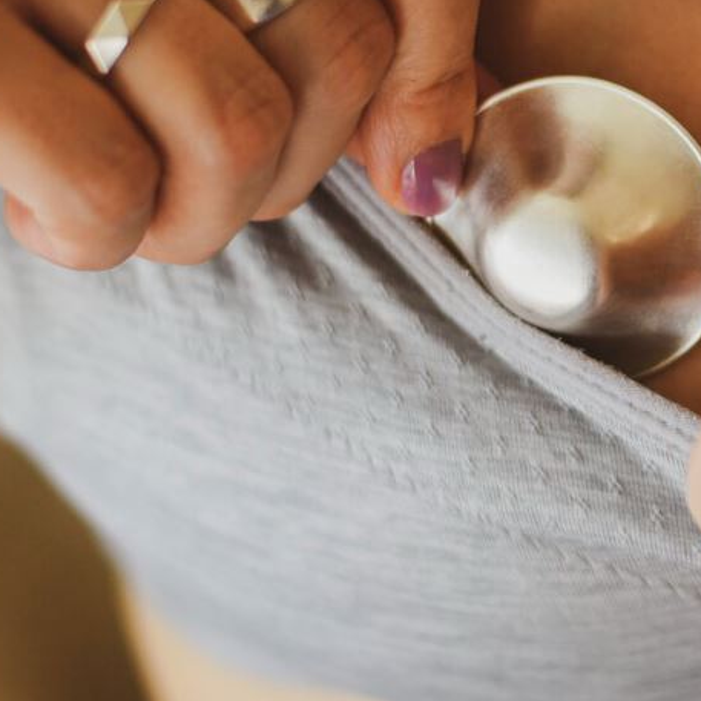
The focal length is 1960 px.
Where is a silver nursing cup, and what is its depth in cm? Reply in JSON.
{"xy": [594, 220], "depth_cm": 27.1}
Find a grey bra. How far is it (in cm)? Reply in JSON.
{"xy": [371, 467], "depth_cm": 29.0}
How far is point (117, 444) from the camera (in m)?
0.320
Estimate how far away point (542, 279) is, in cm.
27.4
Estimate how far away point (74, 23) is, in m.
0.234
